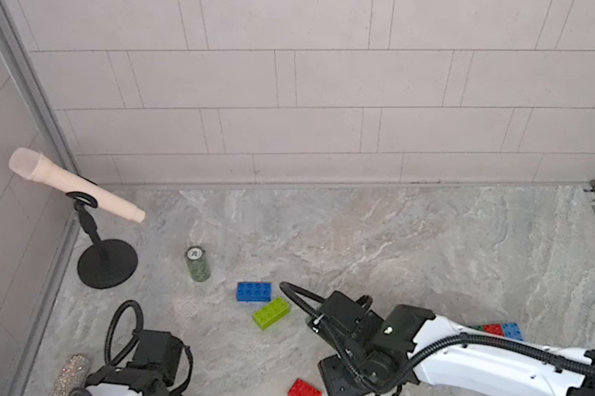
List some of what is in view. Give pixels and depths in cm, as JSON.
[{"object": "black microphone stand", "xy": [107, 264], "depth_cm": 105.7}, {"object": "beige microphone", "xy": [32, 164], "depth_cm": 84.3}, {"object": "green battery cell", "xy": [196, 257], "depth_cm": 101.1}]
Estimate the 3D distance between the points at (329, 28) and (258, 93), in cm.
19.0
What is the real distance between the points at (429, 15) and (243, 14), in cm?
32.1
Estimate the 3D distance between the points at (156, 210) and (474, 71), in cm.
69.9
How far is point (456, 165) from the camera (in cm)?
121.8
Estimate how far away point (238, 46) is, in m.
0.99
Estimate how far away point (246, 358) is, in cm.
94.8
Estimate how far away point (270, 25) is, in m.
0.96
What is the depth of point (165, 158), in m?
1.20
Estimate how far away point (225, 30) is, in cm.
97.0
